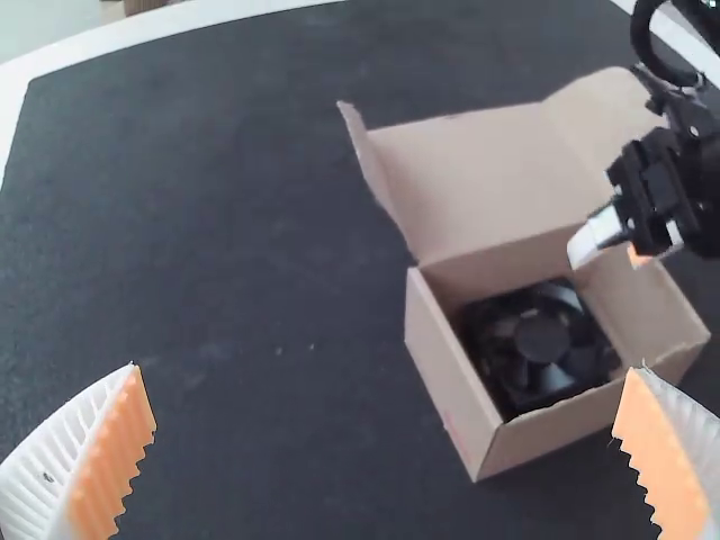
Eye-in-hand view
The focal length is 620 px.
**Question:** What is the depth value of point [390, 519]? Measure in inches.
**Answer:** Roughly 15.0 in from the viewpoint.

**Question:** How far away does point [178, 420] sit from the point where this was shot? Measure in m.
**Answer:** Depth: 0.422 m.

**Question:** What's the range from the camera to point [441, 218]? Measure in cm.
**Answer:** Looks like 42.2 cm.

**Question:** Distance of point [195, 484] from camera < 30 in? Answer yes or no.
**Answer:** Yes.

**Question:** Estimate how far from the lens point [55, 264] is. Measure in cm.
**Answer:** Approximately 51.6 cm.

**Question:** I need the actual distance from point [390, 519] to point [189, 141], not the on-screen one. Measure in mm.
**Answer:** It's about 458 mm.

